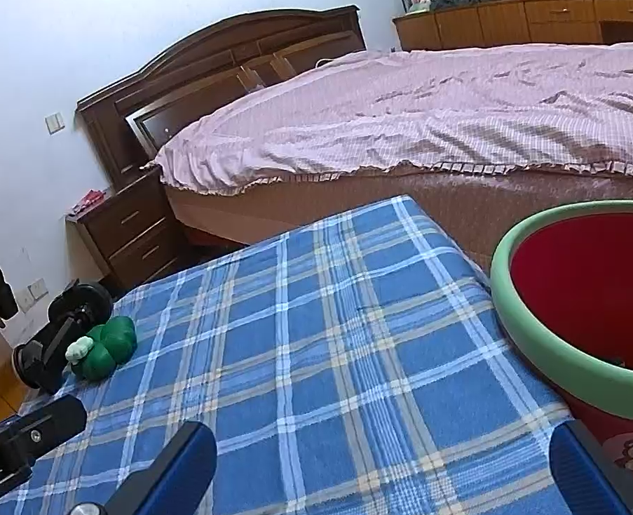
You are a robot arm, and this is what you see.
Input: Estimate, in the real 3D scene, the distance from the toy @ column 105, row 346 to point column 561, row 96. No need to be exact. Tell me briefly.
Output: The distance is about 103 centimetres.
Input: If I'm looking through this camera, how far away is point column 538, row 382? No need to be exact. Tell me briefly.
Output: Roughly 23 centimetres from the viewpoint.
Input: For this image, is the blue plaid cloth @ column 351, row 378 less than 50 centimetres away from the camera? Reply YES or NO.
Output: YES.
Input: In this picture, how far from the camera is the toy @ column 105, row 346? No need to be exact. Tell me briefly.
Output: Roughly 44 centimetres from the viewpoint.
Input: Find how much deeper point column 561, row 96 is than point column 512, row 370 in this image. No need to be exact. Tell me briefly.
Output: Roughly 60 centimetres farther from the camera.
